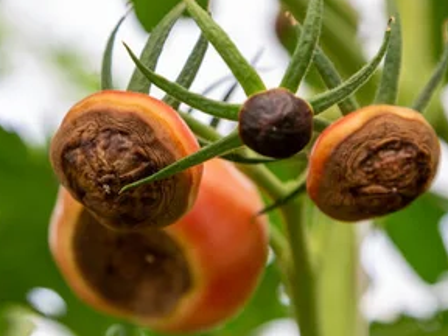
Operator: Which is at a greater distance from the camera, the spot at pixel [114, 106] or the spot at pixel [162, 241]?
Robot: spot at pixel [162, 241]
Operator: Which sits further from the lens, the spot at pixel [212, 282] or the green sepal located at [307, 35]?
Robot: spot at pixel [212, 282]
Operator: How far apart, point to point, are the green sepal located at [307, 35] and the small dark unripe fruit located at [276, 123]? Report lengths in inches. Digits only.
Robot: 1.0
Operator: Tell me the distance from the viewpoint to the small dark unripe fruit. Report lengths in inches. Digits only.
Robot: 15.7
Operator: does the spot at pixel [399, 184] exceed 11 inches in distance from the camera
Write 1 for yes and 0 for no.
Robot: 1
